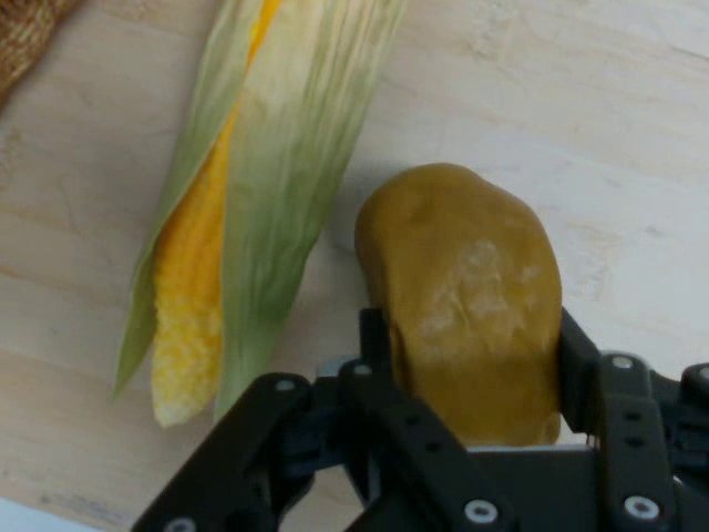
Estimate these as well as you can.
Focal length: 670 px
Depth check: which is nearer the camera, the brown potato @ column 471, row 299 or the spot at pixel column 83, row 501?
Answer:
brown potato @ column 471, row 299
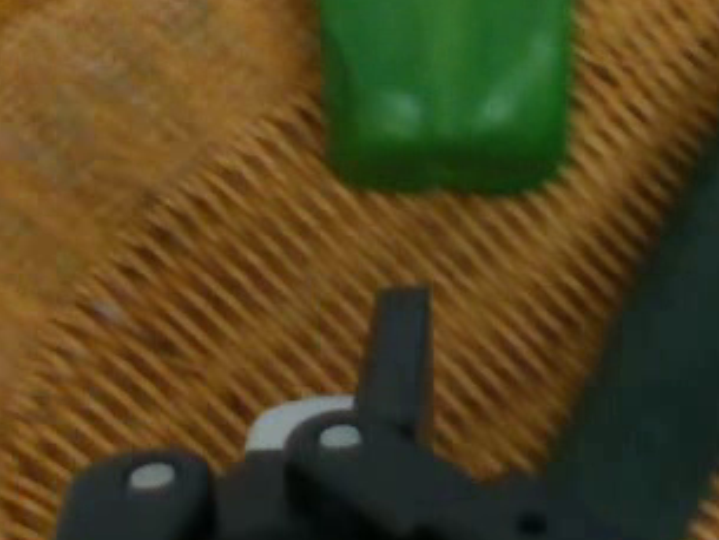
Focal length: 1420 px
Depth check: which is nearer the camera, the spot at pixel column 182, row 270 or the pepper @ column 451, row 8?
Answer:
pepper @ column 451, row 8
